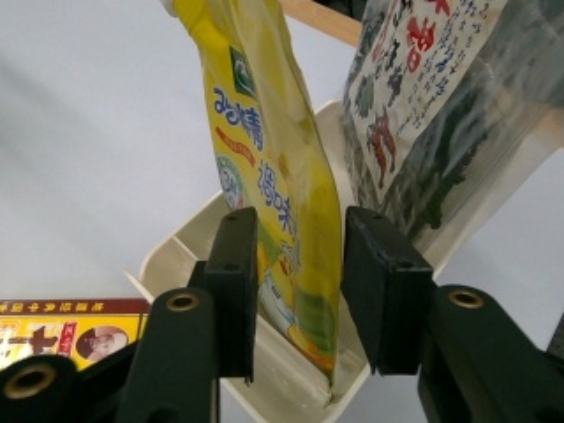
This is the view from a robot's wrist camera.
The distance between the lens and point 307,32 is 46.0 cm.
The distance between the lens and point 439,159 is 16.2 cm.
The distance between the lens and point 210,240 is 28.2 cm.
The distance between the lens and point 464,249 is 30.9 cm.
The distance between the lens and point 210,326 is 6.2 cm.
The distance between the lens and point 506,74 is 13.1 cm.
